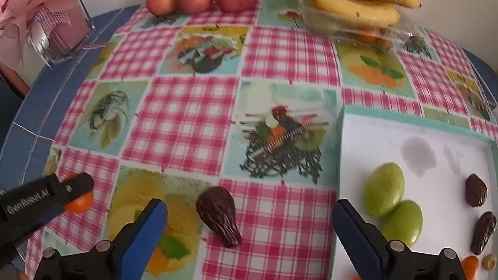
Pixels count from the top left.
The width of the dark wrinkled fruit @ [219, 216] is 2.7cm.
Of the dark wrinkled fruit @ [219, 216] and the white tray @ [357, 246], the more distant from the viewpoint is the dark wrinkled fruit.
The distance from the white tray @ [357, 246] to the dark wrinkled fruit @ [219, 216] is 10.8cm.
